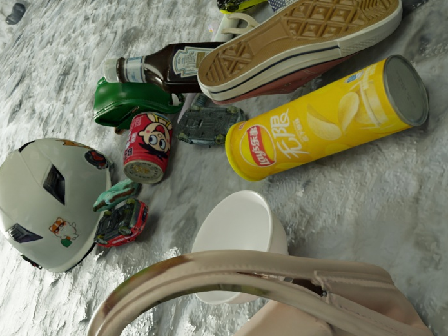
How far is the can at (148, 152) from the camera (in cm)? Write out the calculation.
Edge pixels: (155, 113), (139, 183)
Physical size across the line of sight ≈ 10.9 cm
Apparent size = √((155 - 139)² + (183 - 113)²) = 72 px
Focal length ≈ 590 px
Distance from the camera = focal length × physical size / apparent size = 590 × 10.9 / 72 = 89.3 cm
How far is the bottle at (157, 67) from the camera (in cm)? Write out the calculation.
Edge pixels: (104, 77), (224, 42)
Physical size across the line of sight ≈ 18.2 cm
Apparent size = √((224 - 104)² + (77 - 42)²) = 125 px
Distance from the camera = focal length × physical size / apparent size = 590 × 18.2 / 125 = 85.9 cm
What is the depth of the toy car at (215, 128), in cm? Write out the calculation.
Edge pixels: (179, 120), (245, 120)
Physical size across the line of sight ≈ 9.1 cm
Apparent size = 245 - 179 = 66 px
Distance from the camera = focal length × physical size / apparent size = 590 × 9.1 / 66 = 81.3 cm
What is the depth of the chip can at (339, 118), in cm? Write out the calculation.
Edge pixels: (225, 153), (425, 86)
Physical size across the line of sight ≈ 21.6 cm
Apparent size = √((425 - 225)² + (153 - 86)²) = 211 px
Distance from the camera = focal length × physical size / apparent size = 590 × 21.6 / 211 = 60.4 cm
